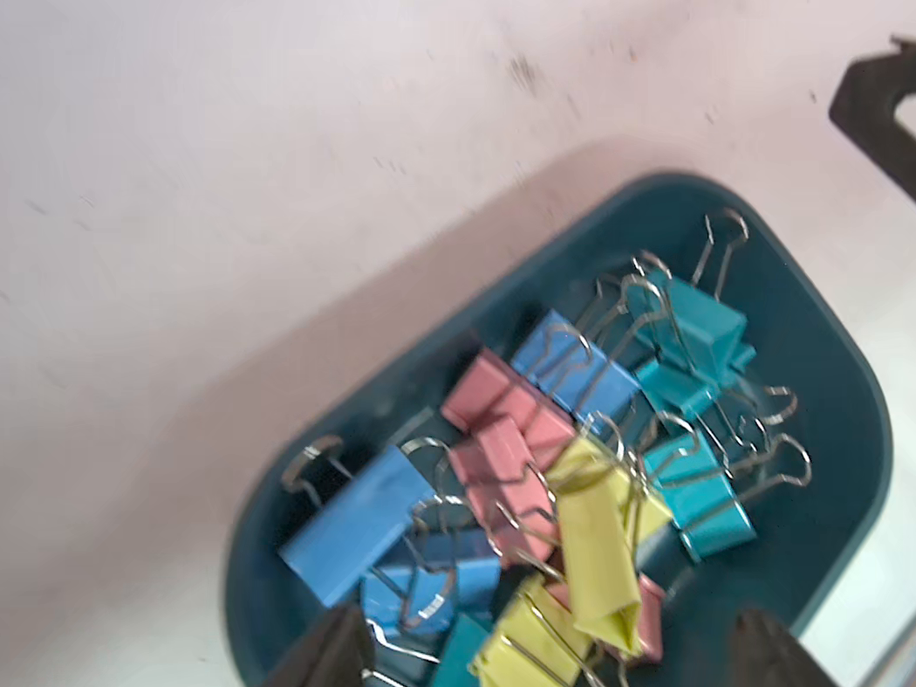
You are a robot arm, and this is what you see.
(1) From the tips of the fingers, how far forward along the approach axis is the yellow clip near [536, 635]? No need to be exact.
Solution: 9 cm or so.
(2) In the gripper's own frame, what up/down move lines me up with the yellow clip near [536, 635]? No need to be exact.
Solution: The up/down move of the end effector in its own frame that lines it up with the yellow clip near [536, 635] is 12 cm down.
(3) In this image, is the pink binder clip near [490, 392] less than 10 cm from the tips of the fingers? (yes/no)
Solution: No
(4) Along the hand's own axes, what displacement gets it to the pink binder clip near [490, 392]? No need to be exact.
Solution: You'd move 2 cm left, 5 cm down and 15 cm forward.
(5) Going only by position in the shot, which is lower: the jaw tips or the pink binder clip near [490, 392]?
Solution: The jaw tips are lower in the shot.
